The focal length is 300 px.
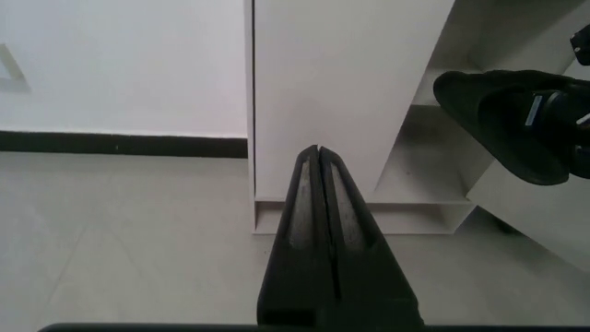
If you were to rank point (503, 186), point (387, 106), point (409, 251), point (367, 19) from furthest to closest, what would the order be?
point (409, 251) → point (503, 186) → point (387, 106) → point (367, 19)

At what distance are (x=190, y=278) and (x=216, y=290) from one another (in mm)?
65

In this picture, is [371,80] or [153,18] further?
[153,18]

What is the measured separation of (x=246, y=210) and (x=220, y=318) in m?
0.28

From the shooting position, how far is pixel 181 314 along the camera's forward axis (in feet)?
2.03

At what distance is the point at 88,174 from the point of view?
2.677 ft

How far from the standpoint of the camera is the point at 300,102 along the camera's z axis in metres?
0.48

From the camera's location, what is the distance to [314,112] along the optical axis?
0.50 metres

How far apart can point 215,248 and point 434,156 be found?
61.7cm

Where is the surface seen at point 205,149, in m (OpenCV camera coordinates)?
(-0.258, -0.058, 0.874)

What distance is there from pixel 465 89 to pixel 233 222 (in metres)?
0.59

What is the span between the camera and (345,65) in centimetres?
44.8

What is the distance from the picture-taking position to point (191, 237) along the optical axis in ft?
2.41

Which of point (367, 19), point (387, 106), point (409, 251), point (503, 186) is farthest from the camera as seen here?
point (409, 251)

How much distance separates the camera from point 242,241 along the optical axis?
2.432 feet

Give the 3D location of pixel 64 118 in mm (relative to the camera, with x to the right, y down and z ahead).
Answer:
(-617, -137, 794)

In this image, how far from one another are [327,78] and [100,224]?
2.158 feet

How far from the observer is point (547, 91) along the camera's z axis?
351mm

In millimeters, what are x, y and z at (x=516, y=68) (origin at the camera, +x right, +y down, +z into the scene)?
(452, -203, 590)

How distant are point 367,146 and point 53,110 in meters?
0.81

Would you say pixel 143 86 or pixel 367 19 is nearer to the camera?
pixel 367 19

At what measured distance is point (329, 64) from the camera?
1.455 feet

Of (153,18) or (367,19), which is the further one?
(153,18)
